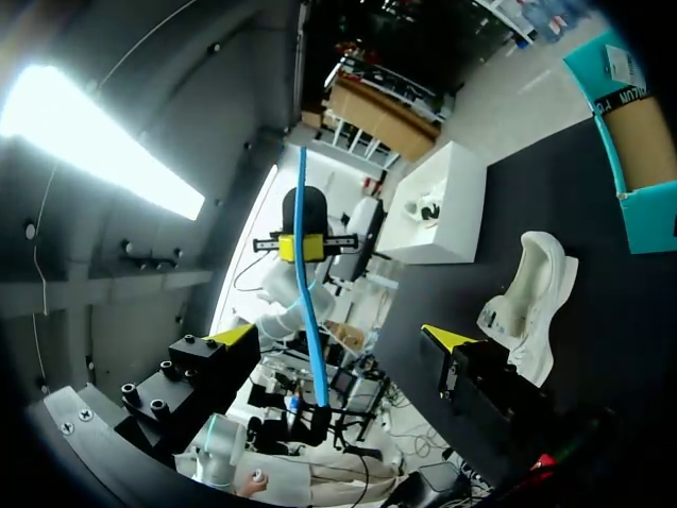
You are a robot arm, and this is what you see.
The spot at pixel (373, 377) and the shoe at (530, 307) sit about 6.3 feet from each other.
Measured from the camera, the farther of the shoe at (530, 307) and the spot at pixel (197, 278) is the spot at pixel (197, 278).
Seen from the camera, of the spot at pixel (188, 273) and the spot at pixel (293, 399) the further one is the spot at pixel (188, 273).
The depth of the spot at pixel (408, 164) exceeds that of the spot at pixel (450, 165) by 11.0 feet.
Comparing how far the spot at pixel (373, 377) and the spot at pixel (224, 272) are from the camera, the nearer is the spot at pixel (373, 377).
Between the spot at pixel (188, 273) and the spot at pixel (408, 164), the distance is 14.8 feet.
